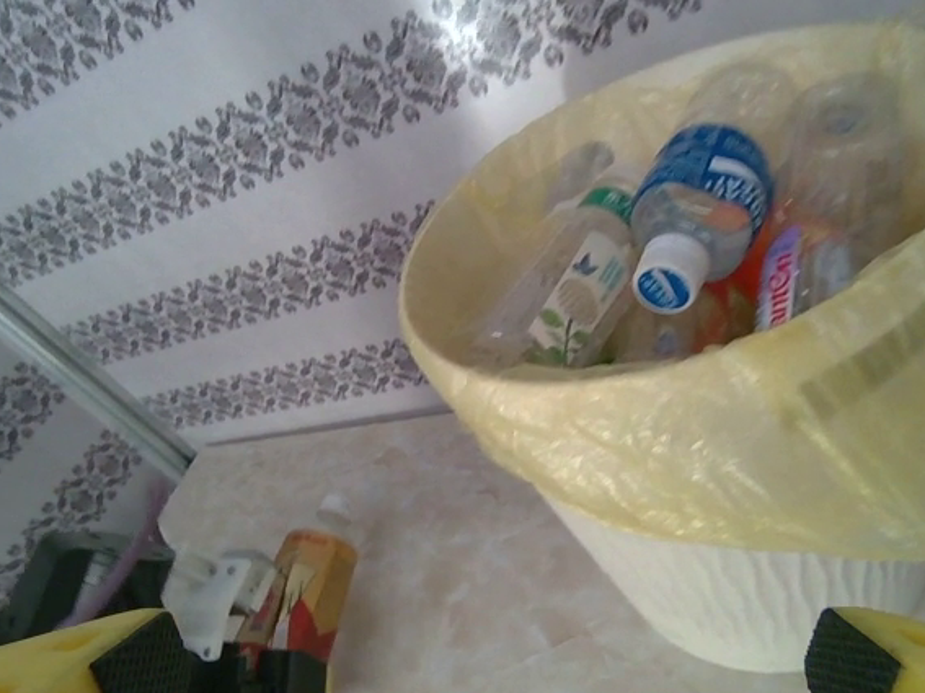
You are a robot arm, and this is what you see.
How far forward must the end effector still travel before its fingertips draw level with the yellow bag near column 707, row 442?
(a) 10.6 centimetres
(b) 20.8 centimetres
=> a
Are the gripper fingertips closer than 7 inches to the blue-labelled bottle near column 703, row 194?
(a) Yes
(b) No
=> b
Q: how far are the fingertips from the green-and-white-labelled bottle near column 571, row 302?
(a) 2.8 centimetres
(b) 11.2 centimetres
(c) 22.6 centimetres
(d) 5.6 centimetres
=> c
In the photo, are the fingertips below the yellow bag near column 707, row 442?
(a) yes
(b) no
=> a
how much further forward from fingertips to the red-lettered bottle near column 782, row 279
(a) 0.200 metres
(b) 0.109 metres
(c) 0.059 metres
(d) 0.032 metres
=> a
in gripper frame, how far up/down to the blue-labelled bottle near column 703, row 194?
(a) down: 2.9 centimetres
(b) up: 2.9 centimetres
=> b
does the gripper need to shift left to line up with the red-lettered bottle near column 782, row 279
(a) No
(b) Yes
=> a
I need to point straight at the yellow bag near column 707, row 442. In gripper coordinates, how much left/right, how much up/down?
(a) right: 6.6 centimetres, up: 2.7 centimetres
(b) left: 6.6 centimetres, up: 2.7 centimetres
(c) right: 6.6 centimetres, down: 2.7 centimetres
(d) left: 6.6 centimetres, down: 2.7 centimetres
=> c
